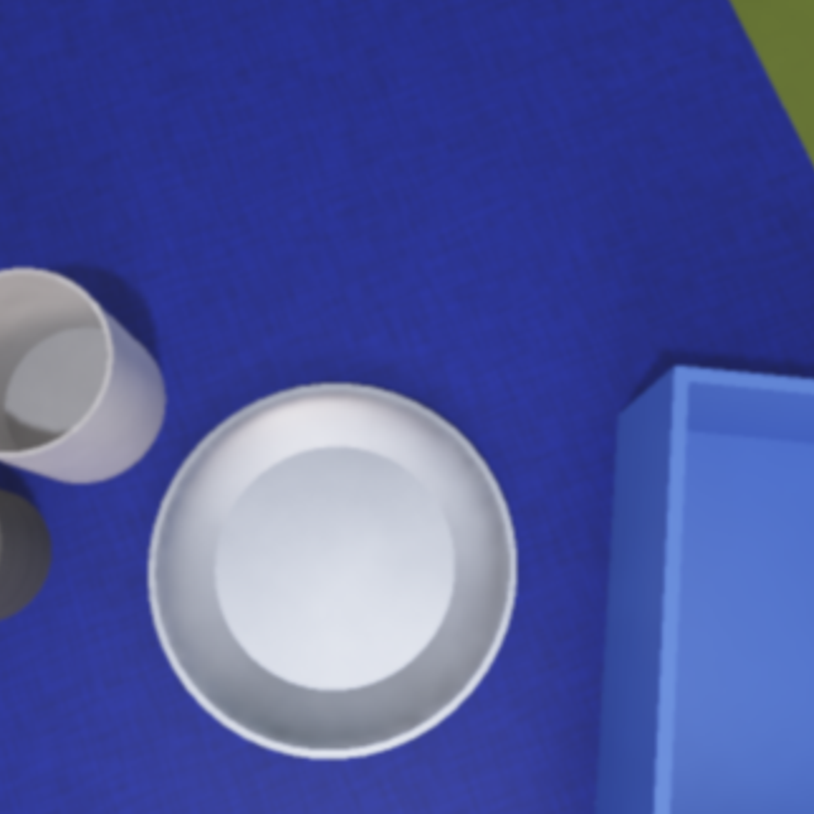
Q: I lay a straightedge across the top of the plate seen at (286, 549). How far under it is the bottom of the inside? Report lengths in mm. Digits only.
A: 14
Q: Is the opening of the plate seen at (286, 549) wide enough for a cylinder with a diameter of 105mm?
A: yes
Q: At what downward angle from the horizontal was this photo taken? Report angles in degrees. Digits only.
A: 80
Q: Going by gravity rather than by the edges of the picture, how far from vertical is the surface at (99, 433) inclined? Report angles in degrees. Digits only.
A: 0
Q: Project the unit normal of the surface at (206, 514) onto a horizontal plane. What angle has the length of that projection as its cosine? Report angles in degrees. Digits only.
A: 69
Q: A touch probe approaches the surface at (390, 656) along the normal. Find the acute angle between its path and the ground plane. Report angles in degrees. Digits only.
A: 90
